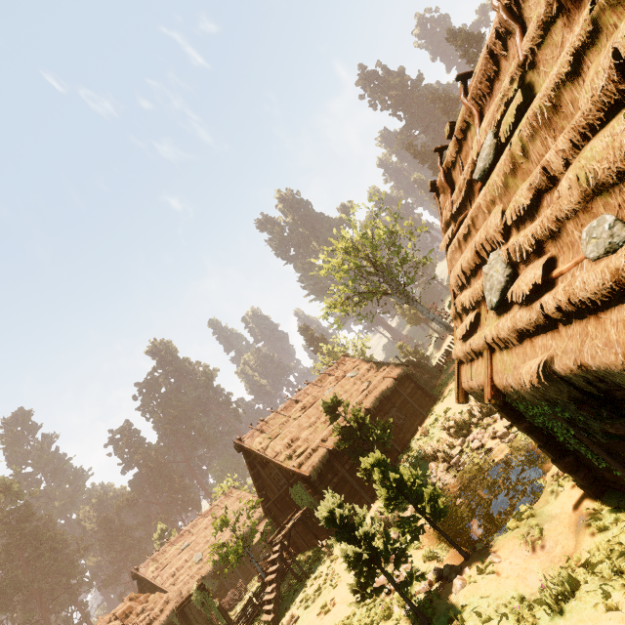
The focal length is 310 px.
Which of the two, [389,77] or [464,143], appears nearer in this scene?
[464,143]

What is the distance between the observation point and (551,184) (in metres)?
4.20

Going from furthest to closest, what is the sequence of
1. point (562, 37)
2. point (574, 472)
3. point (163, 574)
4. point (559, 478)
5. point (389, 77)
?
1. point (389, 77)
2. point (163, 574)
3. point (559, 478)
4. point (574, 472)
5. point (562, 37)

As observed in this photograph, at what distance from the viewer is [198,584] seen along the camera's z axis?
17.3 metres

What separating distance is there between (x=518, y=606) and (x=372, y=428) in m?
9.80

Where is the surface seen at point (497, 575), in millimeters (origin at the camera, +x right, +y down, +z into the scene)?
(4386, 6237, 7406)

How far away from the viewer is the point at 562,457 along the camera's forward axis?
707 cm

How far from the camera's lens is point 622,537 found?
18.8ft

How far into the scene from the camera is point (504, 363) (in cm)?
574

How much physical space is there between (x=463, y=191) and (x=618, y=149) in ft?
14.4

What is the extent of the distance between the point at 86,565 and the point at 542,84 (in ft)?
351

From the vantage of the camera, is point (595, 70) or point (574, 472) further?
point (574, 472)

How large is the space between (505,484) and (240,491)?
34271 mm

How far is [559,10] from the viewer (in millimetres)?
3982

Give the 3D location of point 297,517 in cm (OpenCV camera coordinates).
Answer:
(-82, 1113, 1700)

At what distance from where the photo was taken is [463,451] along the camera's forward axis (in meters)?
15.4

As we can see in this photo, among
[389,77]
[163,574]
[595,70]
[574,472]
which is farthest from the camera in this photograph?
[389,77]

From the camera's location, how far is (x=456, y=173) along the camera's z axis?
8055 mm

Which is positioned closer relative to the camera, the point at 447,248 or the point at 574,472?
the point at 574,472

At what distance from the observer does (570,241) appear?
3.92 m

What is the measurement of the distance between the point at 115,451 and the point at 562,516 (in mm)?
82171

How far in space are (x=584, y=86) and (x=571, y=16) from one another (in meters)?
1.27

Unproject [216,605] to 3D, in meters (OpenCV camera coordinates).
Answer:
(-5.18, 15.80, 16.83)
